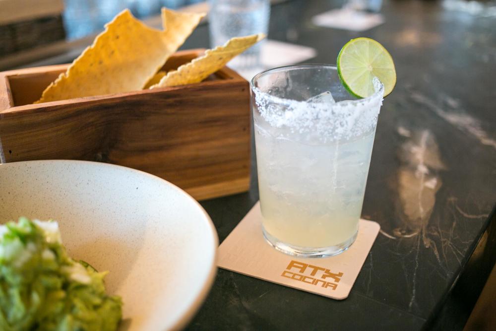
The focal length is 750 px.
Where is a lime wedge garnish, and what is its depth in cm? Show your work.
Pixel: (365, 67)
Opposite edges: (342, 46), (392, 90)
Apparent span = sqrt((392 - 342)**2 + (90 - 46)**2) = 67 px
Real span ~ 4.2 cm
Depth = focal length * real span / apparent span = 750 * 4.2 / 67 = 47.0 cm
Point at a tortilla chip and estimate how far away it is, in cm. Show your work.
Pixel: (123, 56)
Opposite edges: (36, 102), (203, 14)
Apparent span = sqrt((203 - 36)**2 + (102 - 14)**2) = 189 px
Real span ~ 14.9 cm
Depth = focal length * real span / apparent span = 750 * 14.9 / 189 = 59.1 cm
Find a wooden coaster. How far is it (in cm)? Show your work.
Pixel: (294, 268)
Opposite edges: (218, 250), (360, 268)
Apparent span = sqrt((360 - 218)**2 + (268 - 250)**2) = 143 px
Real span ~ 9.5 cm
Depth = focal length * real span / apparent span = 750 * 9.5 / 143 = 49.8 cm
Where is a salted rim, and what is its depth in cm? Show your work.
Pixel: (301, 102)
Opposite edges: (250, 81), (383, 92)
Apparent span = sqrt((383 - 250)**2 + (92 - 81)**2) = 133 px
Real span ~ 8.4 cm
Depth = focal length * real span / apparent span = 750 * 8.4 / 133 = 47.4 cm
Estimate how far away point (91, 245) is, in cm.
46.9
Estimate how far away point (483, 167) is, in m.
0.647
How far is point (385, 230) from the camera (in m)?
0.544
